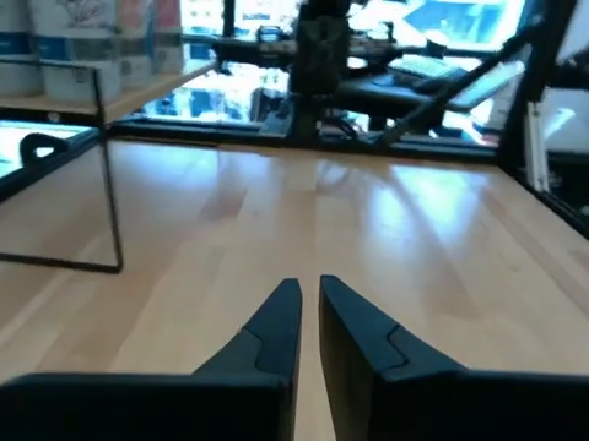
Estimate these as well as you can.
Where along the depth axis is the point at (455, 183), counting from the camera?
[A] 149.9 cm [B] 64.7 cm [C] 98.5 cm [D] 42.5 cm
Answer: B
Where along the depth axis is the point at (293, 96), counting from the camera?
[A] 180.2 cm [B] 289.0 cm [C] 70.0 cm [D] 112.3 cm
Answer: C
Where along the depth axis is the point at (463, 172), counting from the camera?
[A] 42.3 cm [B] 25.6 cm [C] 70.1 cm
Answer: C
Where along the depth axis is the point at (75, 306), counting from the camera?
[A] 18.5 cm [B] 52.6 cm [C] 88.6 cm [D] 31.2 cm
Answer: D
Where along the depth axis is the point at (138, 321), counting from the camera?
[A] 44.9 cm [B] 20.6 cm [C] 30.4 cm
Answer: C
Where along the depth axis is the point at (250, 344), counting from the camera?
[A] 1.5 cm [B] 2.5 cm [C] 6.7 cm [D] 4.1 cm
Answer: C
